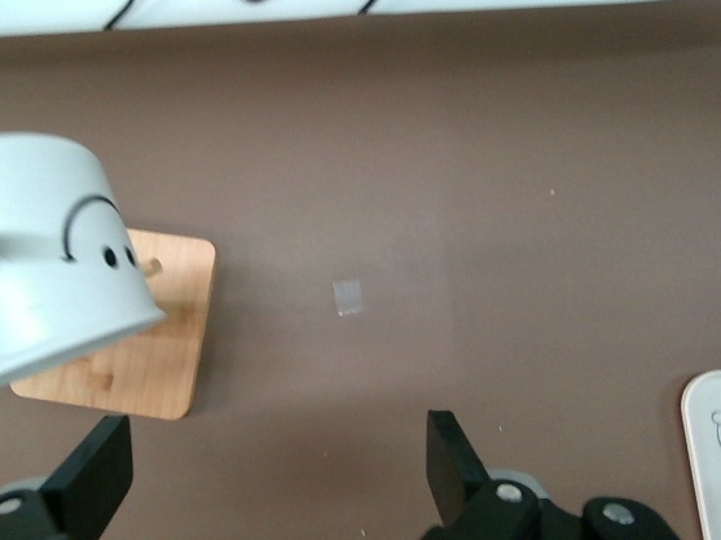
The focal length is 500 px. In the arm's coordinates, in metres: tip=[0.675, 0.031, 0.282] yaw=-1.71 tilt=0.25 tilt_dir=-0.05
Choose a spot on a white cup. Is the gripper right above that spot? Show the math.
White cup: pixel (22, 273)
Going straight down, the gripper lands at: (311, 356)
Gap right in the image ~ -0.093 m
Gap up in the image ~ 0.052 m
Image right, in the arm's axes = (cos(yaw), sin(yaw)) = (cos(-1.71), sin(-1.71)) = (-0.139, -0.990)
Image up, in the arm's axes = (-sin(yaw), cos(yaw)) = (0.990, -0.139)
Move = gap right * image right + gap up * image up = -0.093 * (-0.139, -0.990) + 0.052 * (0.990, -0.139) = (0.064, 0.085) m
New position = tip + move = (0.675, 0.031) + (0.064, 0.085) = (0.739, 0.116) m
Distance to move = sqrt(0.064**2 + 0.085**2) = 0.106 m
Lined up (within 0.02 m)? 0.106 >= 0.02, so no
